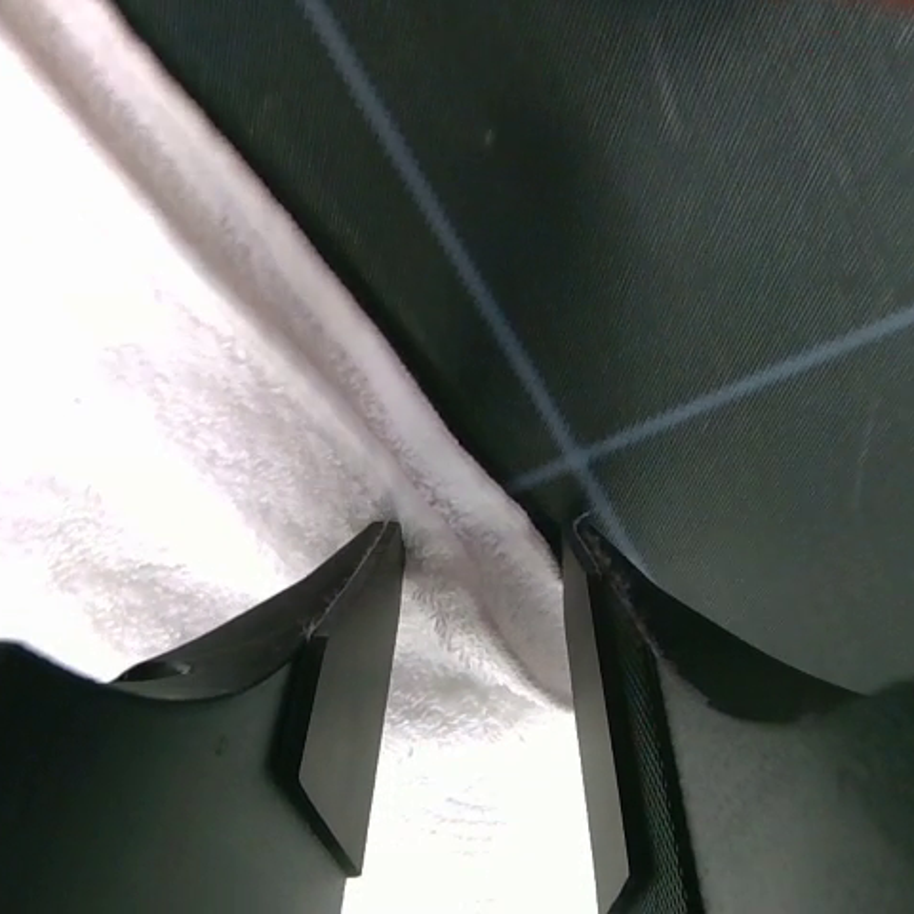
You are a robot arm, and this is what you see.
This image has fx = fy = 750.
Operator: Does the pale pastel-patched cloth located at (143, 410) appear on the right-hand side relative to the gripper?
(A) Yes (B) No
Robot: (B)
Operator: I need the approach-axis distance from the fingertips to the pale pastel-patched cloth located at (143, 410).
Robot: 0.5 in.
